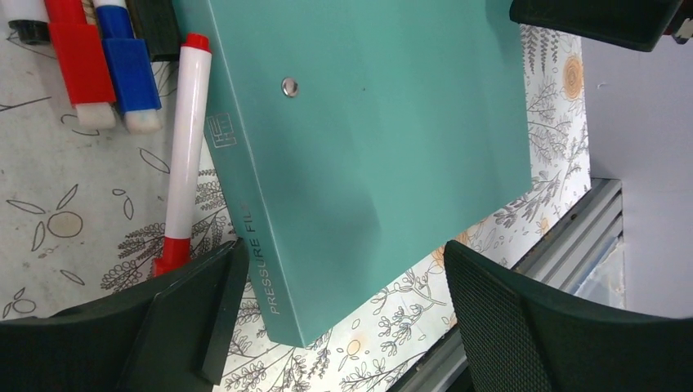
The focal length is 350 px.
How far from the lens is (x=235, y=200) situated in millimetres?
142

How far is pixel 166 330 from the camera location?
0.083 meters

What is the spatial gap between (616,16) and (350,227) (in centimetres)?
18.8

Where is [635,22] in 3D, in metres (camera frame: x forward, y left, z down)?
(0.189, -0.156, -0.096)

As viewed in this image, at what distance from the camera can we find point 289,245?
14.8cm

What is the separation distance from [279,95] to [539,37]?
25.1 cm

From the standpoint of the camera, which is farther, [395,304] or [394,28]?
[395,304]

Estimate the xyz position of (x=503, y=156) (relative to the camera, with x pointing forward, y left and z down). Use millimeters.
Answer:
(260, -116, -32)

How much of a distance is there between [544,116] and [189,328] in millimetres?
315

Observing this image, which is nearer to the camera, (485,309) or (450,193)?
(485,309)

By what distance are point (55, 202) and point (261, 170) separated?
2.68 inches

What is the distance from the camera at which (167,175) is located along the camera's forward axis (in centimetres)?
13.4

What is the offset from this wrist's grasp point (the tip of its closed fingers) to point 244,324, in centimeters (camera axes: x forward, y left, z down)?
(1.0, 4.5, 3.8)

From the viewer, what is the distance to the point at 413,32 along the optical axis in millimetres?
190

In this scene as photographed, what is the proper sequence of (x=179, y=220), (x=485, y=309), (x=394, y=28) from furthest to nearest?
(x=394, y=28)
(x=179, y=220)
(x=485, y=309)

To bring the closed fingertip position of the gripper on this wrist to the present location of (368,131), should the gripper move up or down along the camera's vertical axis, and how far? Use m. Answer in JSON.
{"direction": "up", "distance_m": 0.053}

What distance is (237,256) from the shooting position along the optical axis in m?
0.134

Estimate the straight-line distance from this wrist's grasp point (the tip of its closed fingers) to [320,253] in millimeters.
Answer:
16

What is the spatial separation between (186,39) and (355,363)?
0.592 ft

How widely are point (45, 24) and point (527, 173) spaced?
0.984 feet

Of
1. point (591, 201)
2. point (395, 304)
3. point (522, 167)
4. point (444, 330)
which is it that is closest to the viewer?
point (395, 304)

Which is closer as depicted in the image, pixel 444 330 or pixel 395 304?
pixel 395 304

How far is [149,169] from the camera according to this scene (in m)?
0.130

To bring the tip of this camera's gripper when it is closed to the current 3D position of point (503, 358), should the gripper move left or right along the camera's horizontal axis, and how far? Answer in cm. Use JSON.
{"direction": "right", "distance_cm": 4.2}

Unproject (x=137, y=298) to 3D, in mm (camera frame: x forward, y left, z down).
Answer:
(82, 50, 23)

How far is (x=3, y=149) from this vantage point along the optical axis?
10.7 centimetres

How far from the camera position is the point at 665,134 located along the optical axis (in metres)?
0.376
